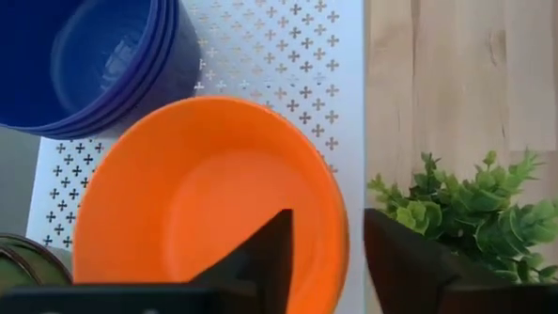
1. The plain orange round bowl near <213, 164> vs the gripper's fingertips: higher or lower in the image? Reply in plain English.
The plain orange round bowl near <213, 164> is higher in the image.
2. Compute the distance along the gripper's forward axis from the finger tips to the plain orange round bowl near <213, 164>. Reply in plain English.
The axial distance from the jaws to the plain orange round bowl is 62 mm.
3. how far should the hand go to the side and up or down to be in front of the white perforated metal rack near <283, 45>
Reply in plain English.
In the plane perpendicular to the gripper's axis, the tool must move to align with the white perforated metal rack by 23 mm to the left and 65 mm up.
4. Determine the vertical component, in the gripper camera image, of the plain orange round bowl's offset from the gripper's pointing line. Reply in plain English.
In the gripper frame, the plain orange round bowl's up/down displacement from the approach line is 2 mm up.
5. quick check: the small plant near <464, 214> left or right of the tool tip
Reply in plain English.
The lateral correction needed for the small plant near <464, 214> is to the right.
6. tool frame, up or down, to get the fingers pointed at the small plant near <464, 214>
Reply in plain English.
To aim directly at the small plant near <464, 214>, the end effector must shift, in its own frame, down.
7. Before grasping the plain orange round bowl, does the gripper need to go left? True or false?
True.
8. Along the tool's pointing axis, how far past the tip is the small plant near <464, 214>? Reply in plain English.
In the pointing direction, the distance still to close between the jaws and the small plant near <464, 214> is 57 mm.
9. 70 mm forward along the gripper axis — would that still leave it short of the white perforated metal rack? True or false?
True.
